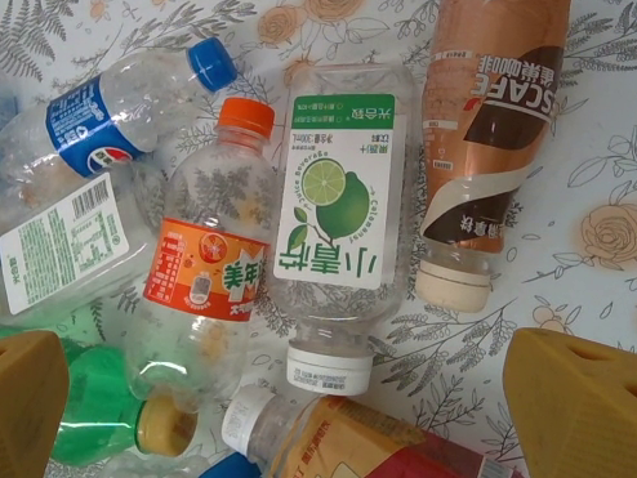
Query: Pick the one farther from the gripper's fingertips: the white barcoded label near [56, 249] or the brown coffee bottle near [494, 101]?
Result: white barcoded label
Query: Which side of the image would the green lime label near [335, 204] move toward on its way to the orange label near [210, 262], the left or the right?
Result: left
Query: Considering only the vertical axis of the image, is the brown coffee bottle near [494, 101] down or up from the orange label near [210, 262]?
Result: up
